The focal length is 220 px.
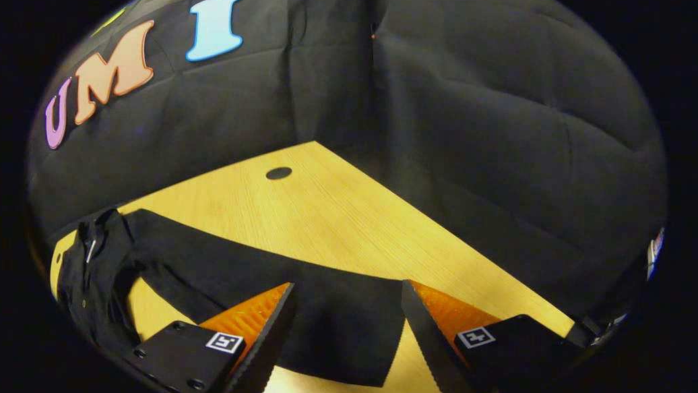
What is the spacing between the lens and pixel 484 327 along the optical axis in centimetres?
6.6

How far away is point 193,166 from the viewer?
513 millimetres

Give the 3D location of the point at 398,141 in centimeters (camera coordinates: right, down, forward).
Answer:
(17.6, -22.4, 75.5)

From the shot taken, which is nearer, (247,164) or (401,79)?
(247,164)

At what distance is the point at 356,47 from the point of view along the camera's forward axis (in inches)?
21.62

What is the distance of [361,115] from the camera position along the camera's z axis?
26.96 inches

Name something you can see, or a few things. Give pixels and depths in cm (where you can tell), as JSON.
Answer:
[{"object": "squared cuff", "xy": [361, 350]}, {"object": "black long-sleeved garment", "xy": [110, 270]}, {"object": "light wooden table", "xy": [333, 216], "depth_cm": 29.0}, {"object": "sleeve", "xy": [331, 315]}]

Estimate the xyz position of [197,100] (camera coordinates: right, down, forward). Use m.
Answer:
(-0.397, -0.299, 0.435)

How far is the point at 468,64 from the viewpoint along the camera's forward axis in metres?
0.454

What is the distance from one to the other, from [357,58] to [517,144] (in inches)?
21.41

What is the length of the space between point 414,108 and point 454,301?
68.4 cm

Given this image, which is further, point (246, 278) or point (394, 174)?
point (394, 174)

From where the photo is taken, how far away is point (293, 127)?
1.961ft

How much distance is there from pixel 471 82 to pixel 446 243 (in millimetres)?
539

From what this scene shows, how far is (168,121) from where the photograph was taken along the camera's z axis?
0.420m

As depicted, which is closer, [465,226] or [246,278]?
[246,278]

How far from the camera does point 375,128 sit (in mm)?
739

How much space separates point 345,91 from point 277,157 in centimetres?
32.6
